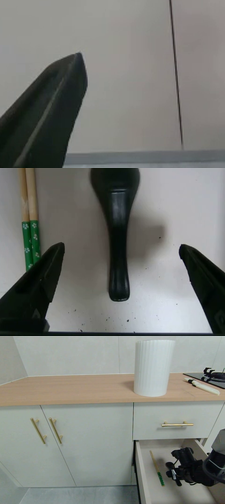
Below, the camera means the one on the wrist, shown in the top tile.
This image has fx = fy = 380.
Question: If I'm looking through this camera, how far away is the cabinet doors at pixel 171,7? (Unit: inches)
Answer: Around 21.9 in

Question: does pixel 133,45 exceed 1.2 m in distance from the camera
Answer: Nope

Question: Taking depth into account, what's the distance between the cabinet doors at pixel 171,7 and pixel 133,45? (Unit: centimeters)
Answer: Around 9.3 cm

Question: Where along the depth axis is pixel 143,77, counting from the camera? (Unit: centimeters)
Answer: Around 65.6 cm

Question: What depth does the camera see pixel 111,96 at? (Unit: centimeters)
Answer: Around 69.5 cm

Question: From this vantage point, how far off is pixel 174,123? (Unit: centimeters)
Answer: Around 73.1 cm

